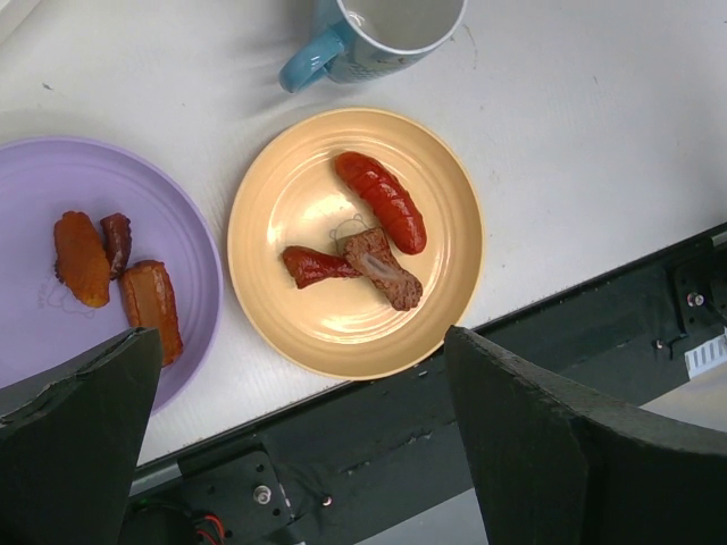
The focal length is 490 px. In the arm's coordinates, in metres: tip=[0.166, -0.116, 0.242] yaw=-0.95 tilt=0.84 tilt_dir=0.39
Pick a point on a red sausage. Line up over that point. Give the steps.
Red sausage: pixel (378, 201)
Going straight down, the gripper lands at: (234, 287)
Offset right in the image ≈ 0.107 m
Offset up in the image ≈ 0.061 m
Image right, in the arm's axes = (cos(yaw), sin(yaw)) = (cos(-0.95), sin(-0.95)) = (0.582, -0.813)
Image up, in the arm's axes = (-sin(yaw), cos(yaw)) = (0.813, 0.582)
Move = offset right × image right + offset up × image up = 0.107 × (0.582, -0.813) + 0.061 × (0.813, 0.582) = (0.112, -0.051) m
Goal = tip + move = (0.166, -0.116) + (0.112, -0.051) = (0.278, -0.167) m
Length of the move = √(0.112² + (-0.051)²) = 0.123 m
Already lined up (within 0.02 m)? 0.123 ≥ 0.02, so no
